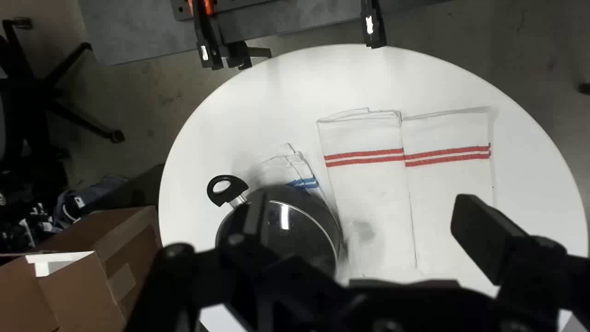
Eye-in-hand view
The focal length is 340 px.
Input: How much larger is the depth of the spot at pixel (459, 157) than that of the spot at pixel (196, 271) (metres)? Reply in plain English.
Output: Approximately 0.510m.
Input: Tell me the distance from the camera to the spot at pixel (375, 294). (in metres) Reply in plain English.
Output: The depth is 0.092m.
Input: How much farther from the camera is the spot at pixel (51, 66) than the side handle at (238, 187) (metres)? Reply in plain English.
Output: 1.002m.
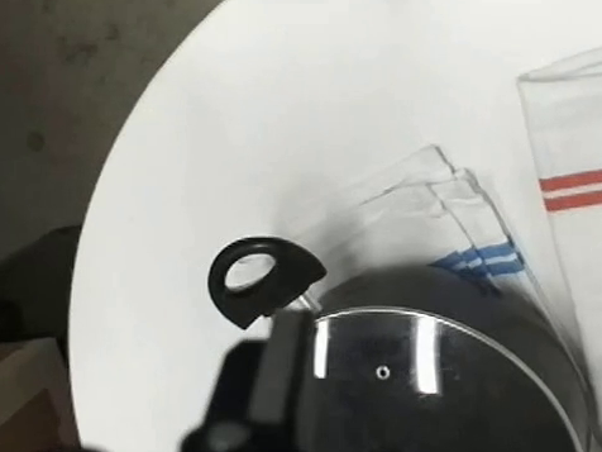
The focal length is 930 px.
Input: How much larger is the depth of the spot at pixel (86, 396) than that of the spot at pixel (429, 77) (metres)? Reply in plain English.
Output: Approximately 0.217m.
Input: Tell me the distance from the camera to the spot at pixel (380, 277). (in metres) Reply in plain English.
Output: The depth is 0.661m.
